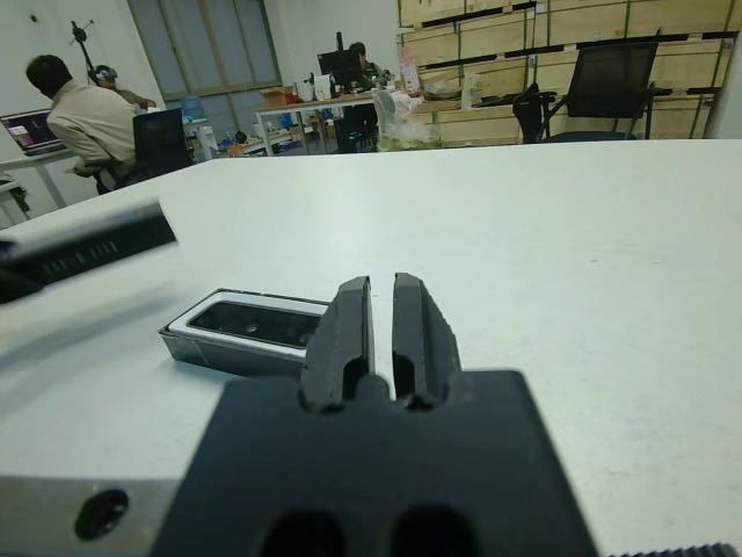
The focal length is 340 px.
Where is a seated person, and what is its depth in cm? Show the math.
Position in the image: (84, 117)
Edge pixels: (56, 135), (123, 97)
Apparent size = √((123 − 56)² + (135 − 97)²) = 77 px
Actual size ≈ 38.1 cm
Distance = focal length × actual size ÷ apparent size = 340 × 38.1 ÷ 77 = 168.2 cm
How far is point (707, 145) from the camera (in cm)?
44.4
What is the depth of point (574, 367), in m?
0.164
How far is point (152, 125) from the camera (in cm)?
182.6
